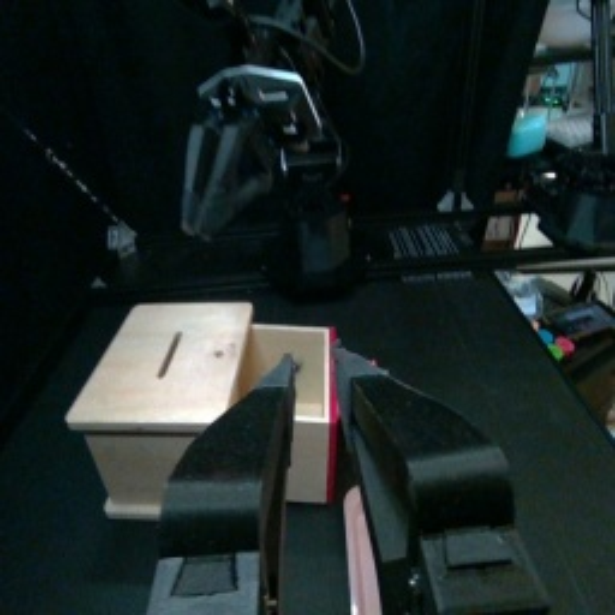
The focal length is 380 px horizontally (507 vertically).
[request] the depth at the point at (178,568)? Roughly is fine.
[reply] 7 cm.
[request] Give me the depth of the point at (227,563). Roughly is fine.
[reply] 7 cm.
[request] What depth would a depth sensor at the camera report for the point at (178,548)? Roughly is fine.
[reply] 7 cm.
[request] the depth at the point at (438,522)? Roughly is fine.
[reply] 7 cm.
